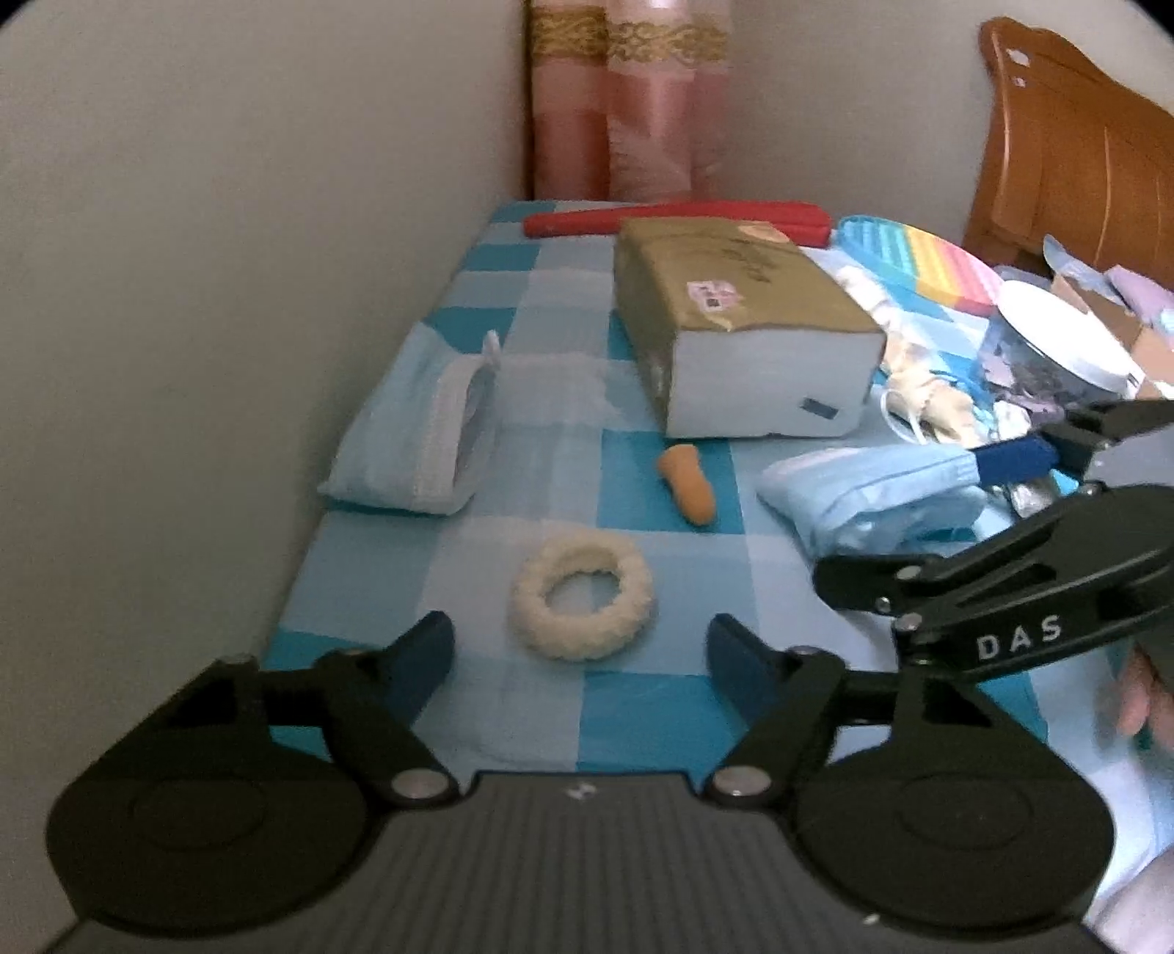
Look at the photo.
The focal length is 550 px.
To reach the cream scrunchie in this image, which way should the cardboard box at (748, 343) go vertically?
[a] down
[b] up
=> a
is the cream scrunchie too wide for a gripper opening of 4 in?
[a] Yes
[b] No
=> b
